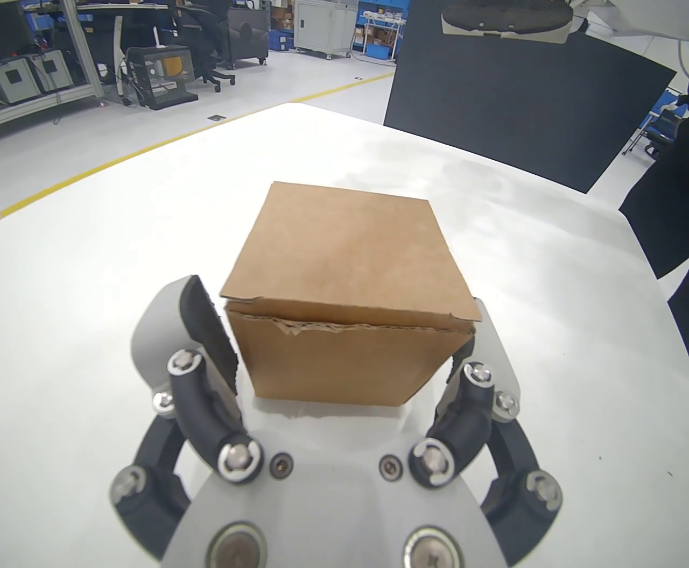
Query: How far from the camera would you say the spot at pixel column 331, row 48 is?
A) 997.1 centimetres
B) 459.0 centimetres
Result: B) 459.0 centimetres
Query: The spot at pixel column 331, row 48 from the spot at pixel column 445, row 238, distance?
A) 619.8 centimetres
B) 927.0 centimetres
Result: A) 619.8 centimetres
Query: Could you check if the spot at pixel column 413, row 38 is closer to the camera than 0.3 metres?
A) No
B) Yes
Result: A) No
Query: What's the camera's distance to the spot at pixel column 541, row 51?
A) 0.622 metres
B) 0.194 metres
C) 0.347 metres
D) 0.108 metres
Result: A) 0.622 metres
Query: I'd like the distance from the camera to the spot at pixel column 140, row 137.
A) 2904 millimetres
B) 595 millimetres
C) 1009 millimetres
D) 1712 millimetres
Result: D) 1712 millimetres
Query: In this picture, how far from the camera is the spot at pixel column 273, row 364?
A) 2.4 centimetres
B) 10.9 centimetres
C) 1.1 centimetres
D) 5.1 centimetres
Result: B) 10.9 centimetres
